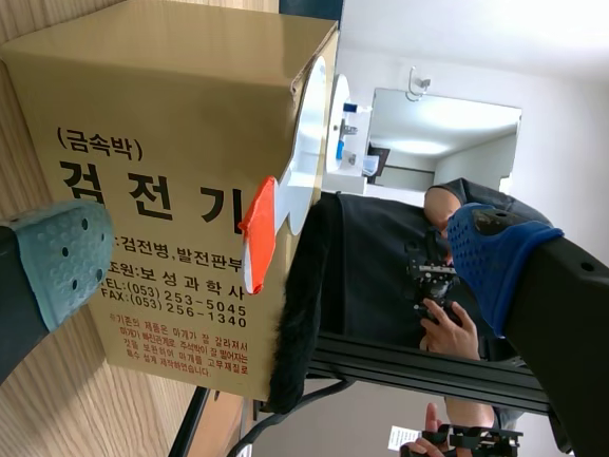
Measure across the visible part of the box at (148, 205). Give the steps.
True size ≈ 19.3 cm
Opposite edges: (130, 367), (173, 2)
Apparent size = √((173 - 130)² + (367 - 2)²) = 368 px
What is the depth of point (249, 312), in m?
0.183
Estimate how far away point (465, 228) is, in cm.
10.2
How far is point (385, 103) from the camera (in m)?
2.738
